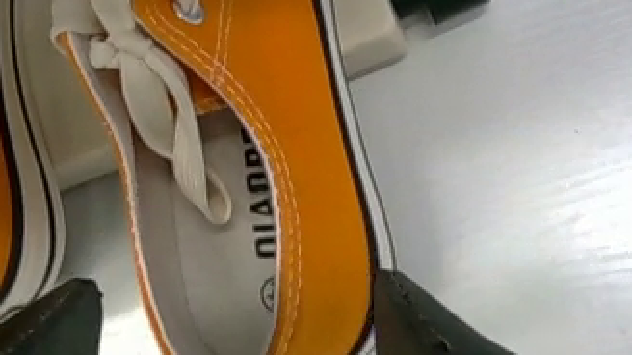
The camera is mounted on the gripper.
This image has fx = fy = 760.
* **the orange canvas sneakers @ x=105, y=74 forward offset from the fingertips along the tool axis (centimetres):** 6.9
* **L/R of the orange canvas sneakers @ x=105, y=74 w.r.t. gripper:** left
